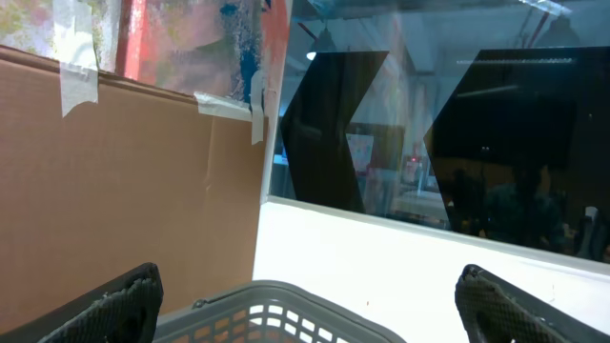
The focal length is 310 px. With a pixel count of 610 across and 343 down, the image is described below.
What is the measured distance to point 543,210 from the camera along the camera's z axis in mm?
647

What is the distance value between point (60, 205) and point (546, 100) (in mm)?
914

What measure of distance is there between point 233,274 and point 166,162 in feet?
1.271

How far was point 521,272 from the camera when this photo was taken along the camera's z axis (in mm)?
645

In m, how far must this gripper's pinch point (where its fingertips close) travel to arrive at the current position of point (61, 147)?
0.503

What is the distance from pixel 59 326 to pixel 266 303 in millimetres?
531

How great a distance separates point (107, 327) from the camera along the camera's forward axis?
7.6cm

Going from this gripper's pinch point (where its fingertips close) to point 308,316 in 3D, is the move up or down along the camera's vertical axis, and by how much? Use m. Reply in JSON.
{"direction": "down", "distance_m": 0.207}

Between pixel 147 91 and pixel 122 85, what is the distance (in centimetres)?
4.5

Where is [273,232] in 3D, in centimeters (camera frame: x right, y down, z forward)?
(-9.9, 17.5, 90.2)

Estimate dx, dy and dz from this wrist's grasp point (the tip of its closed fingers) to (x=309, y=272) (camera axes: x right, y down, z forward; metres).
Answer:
(0.007, 0.242, 0.757)

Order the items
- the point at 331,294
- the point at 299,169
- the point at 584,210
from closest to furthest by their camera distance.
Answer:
the point at 584,210 < the point at 331,294 < the point at 299,169

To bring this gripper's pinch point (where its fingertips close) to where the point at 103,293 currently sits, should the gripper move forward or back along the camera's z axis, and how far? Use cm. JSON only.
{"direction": "back", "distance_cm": 2.1}

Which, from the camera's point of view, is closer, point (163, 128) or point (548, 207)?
point (163, 128)

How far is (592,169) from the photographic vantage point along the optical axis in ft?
2.010

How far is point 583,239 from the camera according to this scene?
2.028ft

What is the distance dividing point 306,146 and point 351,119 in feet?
0.485

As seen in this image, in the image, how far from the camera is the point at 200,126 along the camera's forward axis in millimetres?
665

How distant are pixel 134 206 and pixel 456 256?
2.225ft

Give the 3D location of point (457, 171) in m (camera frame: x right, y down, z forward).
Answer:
(0.351, -0.002, 0.717)

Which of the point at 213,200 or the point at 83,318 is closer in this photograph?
the point at 83,318

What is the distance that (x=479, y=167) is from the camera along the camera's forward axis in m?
0.698

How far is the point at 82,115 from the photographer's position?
46.2 centimetres

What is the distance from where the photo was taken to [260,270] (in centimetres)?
91.8

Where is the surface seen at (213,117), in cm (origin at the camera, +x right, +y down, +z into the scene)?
(-20.9, -12.2, 69.5)

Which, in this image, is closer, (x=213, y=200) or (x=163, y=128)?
(x=163, y=128)

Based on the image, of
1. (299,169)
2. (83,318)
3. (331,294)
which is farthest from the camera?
(299,169)
